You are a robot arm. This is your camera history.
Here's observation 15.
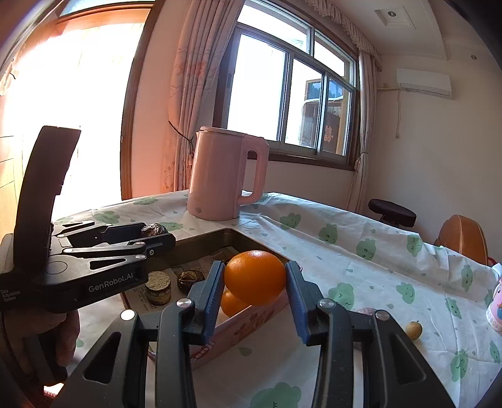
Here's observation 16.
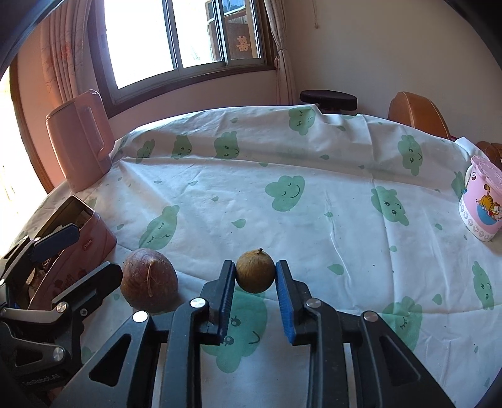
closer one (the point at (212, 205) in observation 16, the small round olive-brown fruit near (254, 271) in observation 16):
The small round olive-brown fruit near (254, 271) in observation 16.
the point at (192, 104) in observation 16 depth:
1.22 m.
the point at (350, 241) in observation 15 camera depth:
0.37 m.
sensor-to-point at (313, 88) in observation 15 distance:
1.53 m.
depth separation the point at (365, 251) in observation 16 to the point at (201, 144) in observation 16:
0.16 m.
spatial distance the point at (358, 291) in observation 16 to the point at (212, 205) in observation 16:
0.17 m.
